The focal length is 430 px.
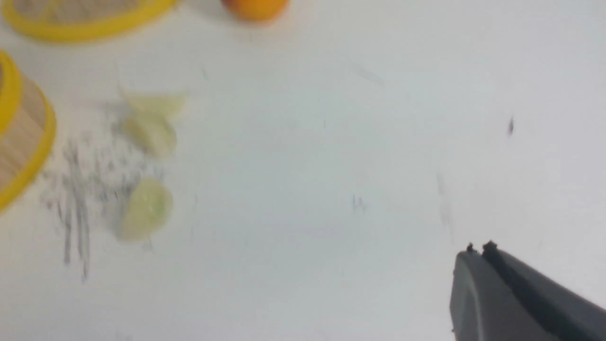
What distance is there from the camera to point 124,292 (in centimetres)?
30.1

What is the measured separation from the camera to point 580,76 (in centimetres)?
36.7

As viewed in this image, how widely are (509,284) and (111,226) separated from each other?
310 mm

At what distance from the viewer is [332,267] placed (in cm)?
29.6

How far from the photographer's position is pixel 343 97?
0.381 meters

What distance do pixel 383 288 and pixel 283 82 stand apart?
212 mm

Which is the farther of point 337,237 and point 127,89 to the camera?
point 127,89

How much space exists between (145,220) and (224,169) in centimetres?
7.2

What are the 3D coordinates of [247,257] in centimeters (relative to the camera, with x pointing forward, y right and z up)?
(30.6, -4.6, -5.6)

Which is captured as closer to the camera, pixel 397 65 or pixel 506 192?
pixel 506 192

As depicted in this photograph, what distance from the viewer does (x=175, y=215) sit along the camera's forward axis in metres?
0.331

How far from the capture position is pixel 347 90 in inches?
15.16

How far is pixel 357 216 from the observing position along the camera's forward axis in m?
0.315

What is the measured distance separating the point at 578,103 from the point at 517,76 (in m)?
0.053

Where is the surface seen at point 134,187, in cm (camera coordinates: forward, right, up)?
(35.0, -14.4, -0.7)

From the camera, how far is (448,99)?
367 mm

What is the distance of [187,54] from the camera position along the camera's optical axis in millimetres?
433

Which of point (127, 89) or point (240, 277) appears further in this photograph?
point (127, 89)

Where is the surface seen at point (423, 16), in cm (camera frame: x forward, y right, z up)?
(42.9, 11.1, 16.2)

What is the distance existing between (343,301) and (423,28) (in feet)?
0.919

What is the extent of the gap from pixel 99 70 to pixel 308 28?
0.214 m
